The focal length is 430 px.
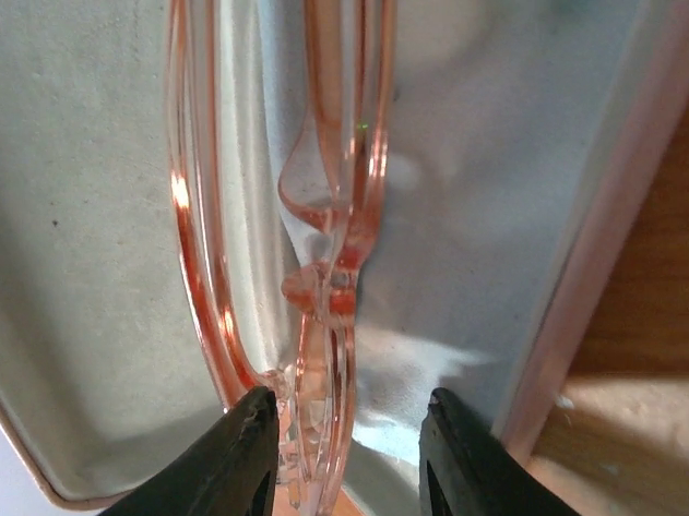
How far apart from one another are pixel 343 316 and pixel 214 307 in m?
0.04

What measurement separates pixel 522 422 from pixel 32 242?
108 mm

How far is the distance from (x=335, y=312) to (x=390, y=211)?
2.9cm

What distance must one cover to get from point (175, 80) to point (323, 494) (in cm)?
11.6

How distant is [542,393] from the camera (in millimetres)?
75

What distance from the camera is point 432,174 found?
74 millimetres

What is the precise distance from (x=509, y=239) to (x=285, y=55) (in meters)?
0.05

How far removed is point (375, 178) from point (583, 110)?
36 millimetres

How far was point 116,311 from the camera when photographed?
10.9cm

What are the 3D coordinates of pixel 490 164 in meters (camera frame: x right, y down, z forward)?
(0.023, -0.015, 0.067)

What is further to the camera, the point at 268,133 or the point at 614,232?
the point at 268,133

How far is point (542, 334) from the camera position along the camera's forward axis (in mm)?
70

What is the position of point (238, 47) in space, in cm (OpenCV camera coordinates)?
(-2.1, -4.1, 8.3)

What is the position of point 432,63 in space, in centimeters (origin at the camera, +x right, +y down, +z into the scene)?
(1.4, -3.0, 6.6)

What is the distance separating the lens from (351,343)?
102 mm

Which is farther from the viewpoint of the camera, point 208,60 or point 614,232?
point 208,60

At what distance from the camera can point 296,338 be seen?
110mm

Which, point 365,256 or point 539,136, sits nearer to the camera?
point 539,136

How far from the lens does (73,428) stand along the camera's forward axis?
116 mm

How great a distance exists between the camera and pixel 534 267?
0.221 feet

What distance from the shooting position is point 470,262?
0.245 ft
